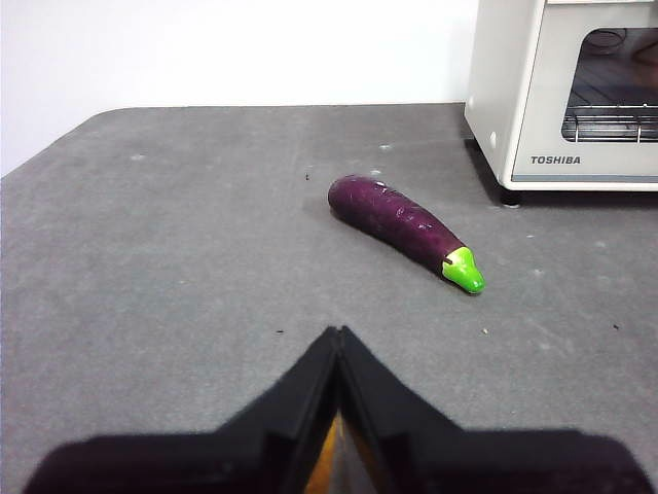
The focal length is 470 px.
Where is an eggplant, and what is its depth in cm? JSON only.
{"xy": [362, 201], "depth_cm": 39.0}
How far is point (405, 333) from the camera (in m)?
0.300
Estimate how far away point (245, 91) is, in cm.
72.3
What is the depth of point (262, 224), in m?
0.422
